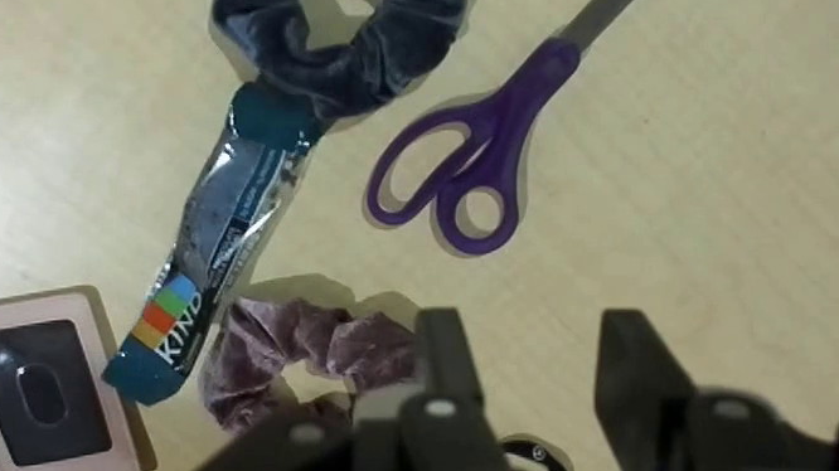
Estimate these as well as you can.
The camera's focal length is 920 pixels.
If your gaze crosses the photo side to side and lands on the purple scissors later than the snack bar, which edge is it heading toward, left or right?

right

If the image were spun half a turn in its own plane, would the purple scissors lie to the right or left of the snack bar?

left

